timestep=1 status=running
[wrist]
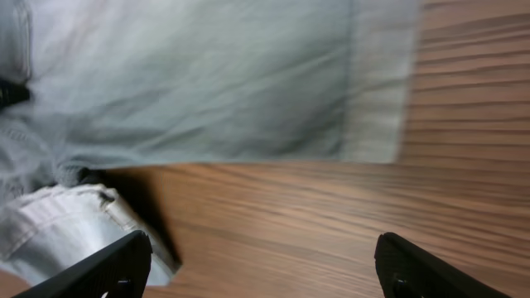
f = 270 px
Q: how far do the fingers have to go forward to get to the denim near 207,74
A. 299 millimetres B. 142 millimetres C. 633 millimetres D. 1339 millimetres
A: B. 142 millimetres
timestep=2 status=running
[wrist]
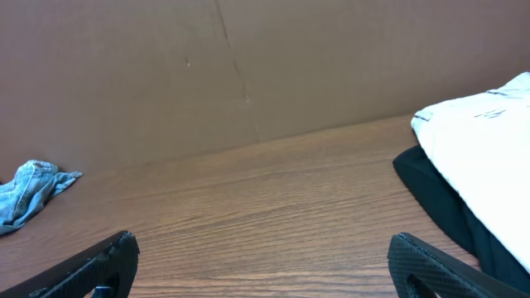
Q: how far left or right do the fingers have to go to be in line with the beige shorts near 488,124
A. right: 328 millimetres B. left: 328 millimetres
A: A. right: 328 millimetres
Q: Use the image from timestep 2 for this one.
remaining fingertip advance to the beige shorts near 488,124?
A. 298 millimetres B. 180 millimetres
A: A. 298 millimetres
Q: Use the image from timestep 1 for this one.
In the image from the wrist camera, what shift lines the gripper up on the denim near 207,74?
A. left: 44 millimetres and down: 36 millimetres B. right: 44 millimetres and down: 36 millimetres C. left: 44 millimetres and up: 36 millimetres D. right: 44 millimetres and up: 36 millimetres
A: C. left: 44 millimetres and up: 36 millimetres
